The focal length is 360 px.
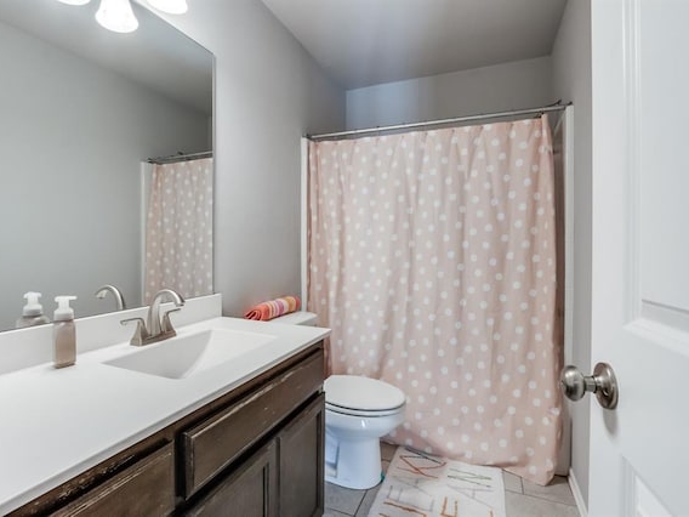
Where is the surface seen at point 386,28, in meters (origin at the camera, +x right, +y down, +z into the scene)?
(0.24, -1.36, 2.12)

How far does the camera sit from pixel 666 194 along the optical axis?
0.44 metres

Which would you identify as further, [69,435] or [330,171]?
[330,171]

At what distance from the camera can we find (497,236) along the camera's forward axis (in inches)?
75.9

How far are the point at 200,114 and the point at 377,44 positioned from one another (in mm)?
1345

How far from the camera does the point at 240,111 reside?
1758 mm

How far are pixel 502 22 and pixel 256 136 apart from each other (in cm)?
158

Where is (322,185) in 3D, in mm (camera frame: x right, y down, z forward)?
(-148, -471, 2289)

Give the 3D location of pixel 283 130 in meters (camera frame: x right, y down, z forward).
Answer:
(-0.37, -0.76, 2.10)

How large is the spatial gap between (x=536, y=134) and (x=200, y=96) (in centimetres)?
163

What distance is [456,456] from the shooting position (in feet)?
6.49

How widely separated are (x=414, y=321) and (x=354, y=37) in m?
1.75

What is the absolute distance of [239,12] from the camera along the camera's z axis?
1.75 meters

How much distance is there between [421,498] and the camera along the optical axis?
1692 mm

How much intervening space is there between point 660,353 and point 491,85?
2739mm

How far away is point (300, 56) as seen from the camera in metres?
2.30

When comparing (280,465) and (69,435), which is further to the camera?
(280,465)

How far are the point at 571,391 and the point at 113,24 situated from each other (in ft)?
5.39

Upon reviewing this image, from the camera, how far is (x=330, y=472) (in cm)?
182

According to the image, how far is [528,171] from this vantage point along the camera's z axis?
1.86 m

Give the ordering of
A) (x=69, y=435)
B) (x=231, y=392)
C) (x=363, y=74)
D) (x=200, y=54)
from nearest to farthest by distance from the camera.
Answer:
(x=69, y=435), (x=231, y=392), (x=200, y=54), (x=363, y=74)

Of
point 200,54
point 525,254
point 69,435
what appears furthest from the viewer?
point 525,254
